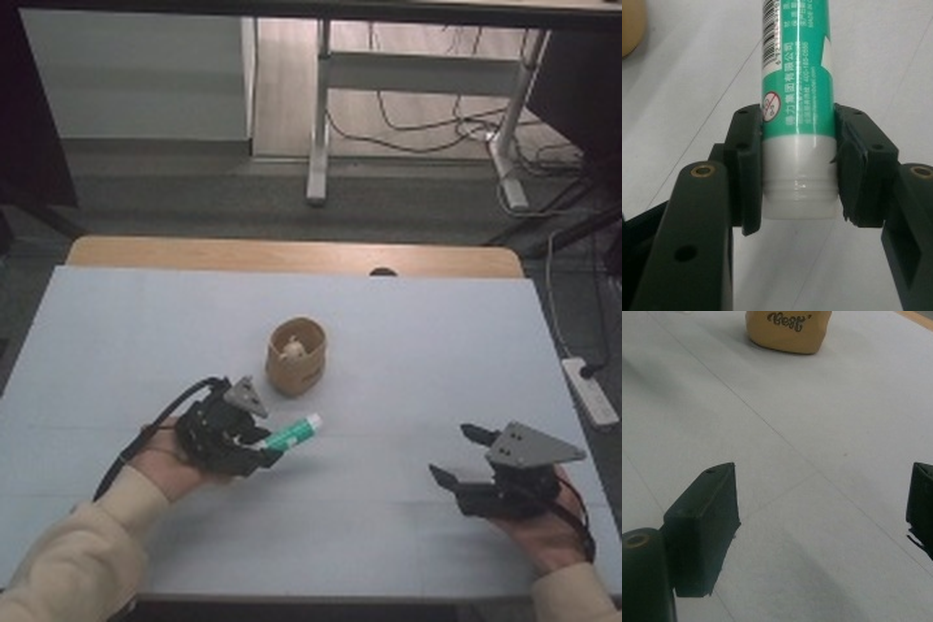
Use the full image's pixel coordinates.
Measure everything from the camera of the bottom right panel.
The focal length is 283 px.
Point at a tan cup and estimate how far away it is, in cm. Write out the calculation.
Position in the image: (789, 329)
Endpoints: (747, 333), (826, 333)
Size in the image = 826 − 747 = 79 px
Real size ≈ 7.7 cm
Depth = focal length × real size ÷ size in the image = 283 × 7.7 ÷ 79 = 27.6 cm
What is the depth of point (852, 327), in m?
0.344
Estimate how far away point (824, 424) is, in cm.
22.0
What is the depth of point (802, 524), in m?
0.161
